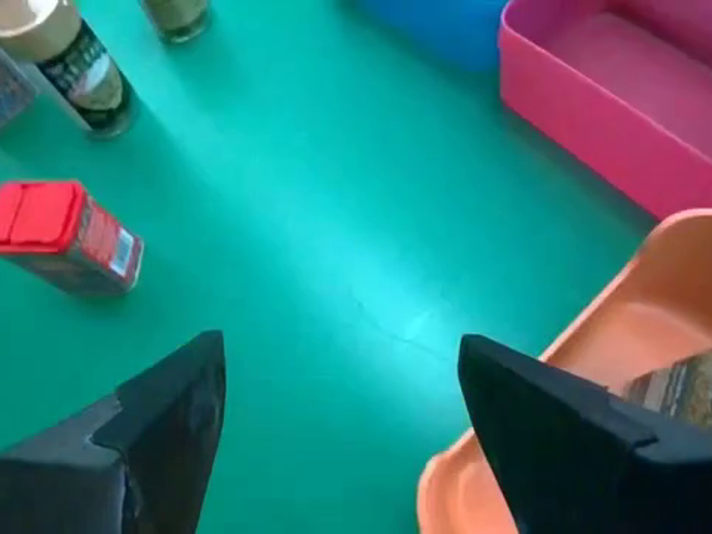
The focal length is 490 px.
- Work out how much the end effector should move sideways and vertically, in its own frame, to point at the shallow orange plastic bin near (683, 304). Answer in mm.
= right: 200 / down: 54
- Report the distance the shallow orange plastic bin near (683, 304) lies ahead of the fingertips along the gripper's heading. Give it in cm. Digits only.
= 14.5
